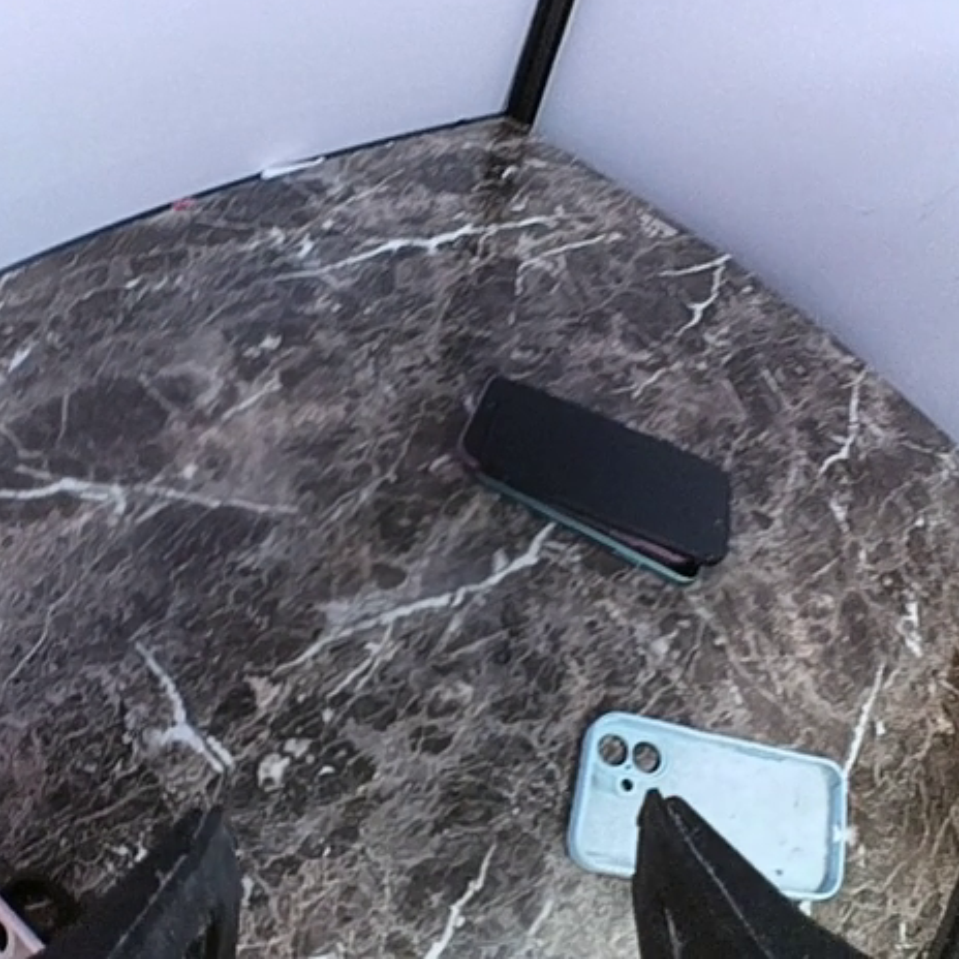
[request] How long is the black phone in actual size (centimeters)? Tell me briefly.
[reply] Maybe 15.8 centimeters.
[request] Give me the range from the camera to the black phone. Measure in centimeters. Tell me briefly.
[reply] Approximately 38.2 centimeters.
